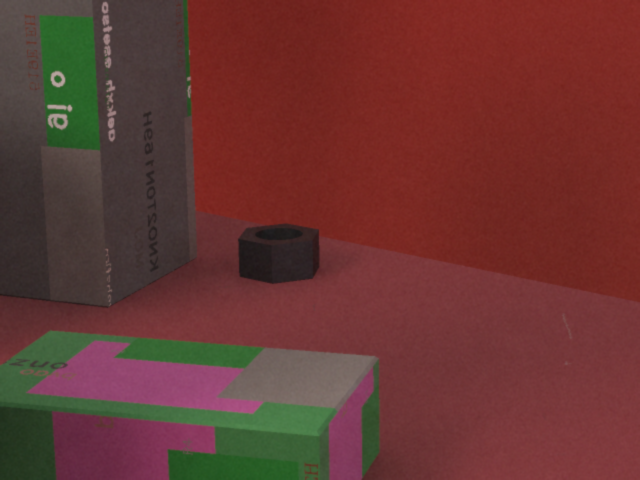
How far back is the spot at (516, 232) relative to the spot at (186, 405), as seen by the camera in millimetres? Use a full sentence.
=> The depth offset of the spot at (516, 232) relative to the spot at (186, 405) is 493 millimeters.
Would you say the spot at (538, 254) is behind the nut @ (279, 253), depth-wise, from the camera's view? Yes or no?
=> yes
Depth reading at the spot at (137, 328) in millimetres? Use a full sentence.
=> The spot at (137, 328) appears at a camera distance of 496 millimeters.
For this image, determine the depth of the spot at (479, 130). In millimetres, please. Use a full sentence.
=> The photo places the spot at (479, 130) at a depth of 854 millimeters.
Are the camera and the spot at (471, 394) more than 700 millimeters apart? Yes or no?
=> no
